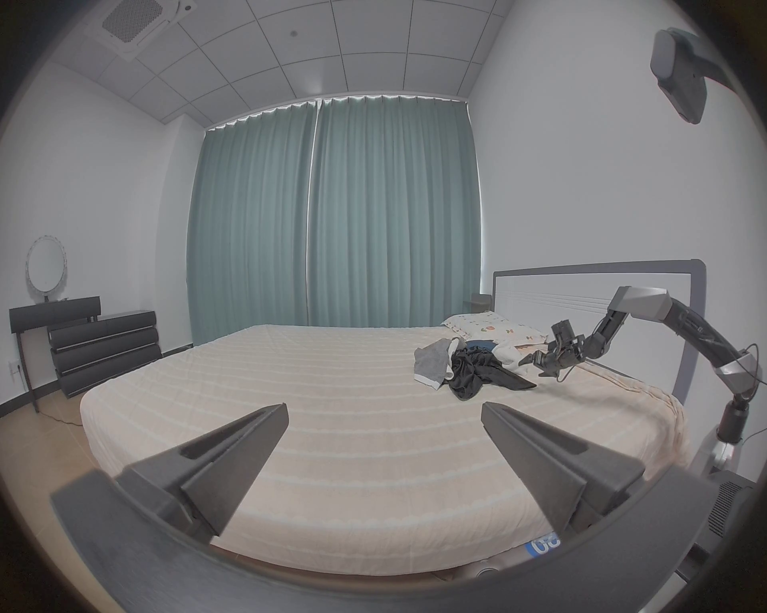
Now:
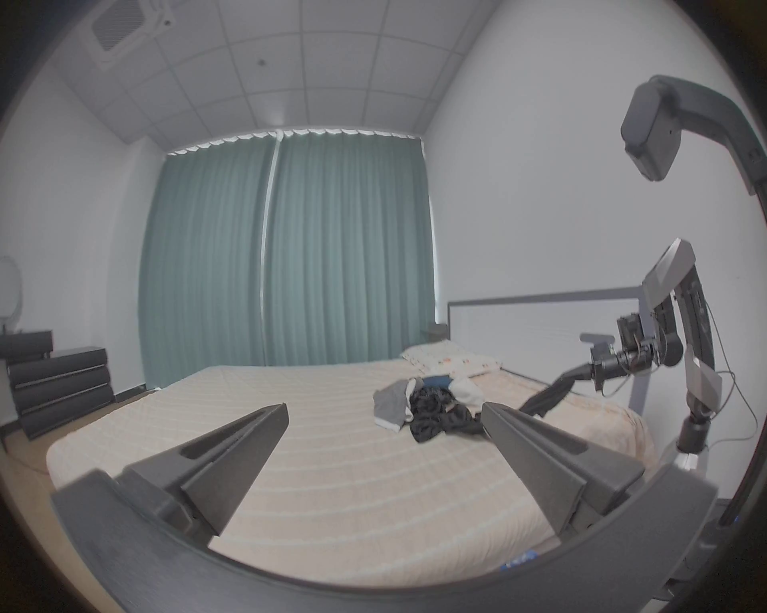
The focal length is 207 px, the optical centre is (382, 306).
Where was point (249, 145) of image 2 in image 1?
[288, 115]
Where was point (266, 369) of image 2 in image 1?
[309, 328]
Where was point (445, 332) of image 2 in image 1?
[489, 303]
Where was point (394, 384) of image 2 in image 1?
[437, 343]
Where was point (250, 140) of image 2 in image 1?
[289, 110]
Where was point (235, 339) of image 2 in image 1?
[281, 301]
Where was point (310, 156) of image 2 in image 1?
[351, 123]
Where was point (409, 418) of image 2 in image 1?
[449, 376]
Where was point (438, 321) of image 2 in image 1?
[482, 291]
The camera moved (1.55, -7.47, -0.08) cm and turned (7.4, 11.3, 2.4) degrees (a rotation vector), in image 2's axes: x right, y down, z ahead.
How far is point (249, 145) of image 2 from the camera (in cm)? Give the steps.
Match in image 1: (288, 115)
Lens distortion: too large to triangulate
Depth by eye ≈ 173.4 cm
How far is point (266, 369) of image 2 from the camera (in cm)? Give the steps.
Match in image 1: (309, 328)
Lens distortion: too large to triangulate
Depth by eye ≈ 138.8 cm
